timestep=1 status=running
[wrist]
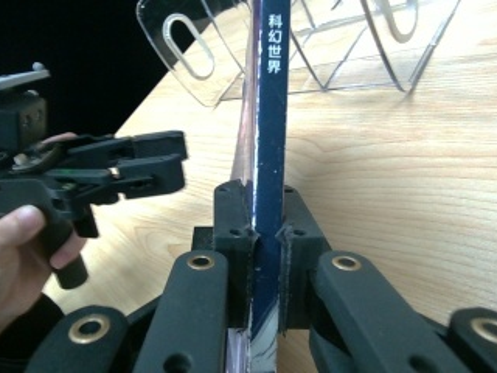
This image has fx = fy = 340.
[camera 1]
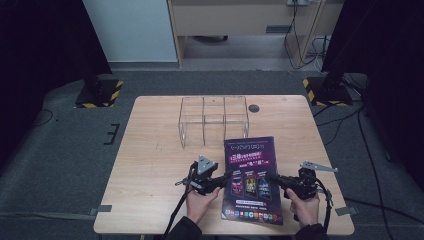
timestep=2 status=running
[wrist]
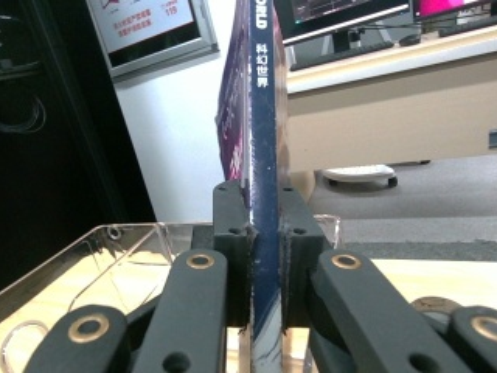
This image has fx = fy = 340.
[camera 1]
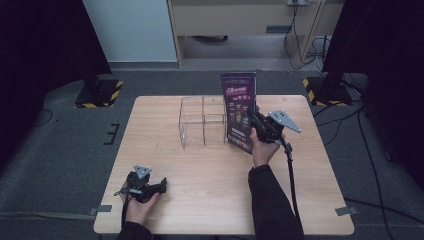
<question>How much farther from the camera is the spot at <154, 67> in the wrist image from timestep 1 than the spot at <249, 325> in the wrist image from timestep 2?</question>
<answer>144.2 centimetres</answer>
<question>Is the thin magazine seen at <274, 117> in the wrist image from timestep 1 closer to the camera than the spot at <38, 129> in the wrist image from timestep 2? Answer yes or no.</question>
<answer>yes</answer>
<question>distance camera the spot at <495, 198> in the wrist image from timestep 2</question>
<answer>161.7 centimetres</answer>
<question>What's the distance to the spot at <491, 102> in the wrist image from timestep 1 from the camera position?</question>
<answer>21.5 centimetres</answer>
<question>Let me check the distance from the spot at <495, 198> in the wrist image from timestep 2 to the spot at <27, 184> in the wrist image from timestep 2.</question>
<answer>206.7 centimetres</answer>
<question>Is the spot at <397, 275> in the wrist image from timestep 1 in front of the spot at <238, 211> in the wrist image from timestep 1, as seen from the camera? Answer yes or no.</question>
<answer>no</answer>
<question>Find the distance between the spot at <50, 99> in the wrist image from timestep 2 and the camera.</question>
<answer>139.8 centimetres</answer>
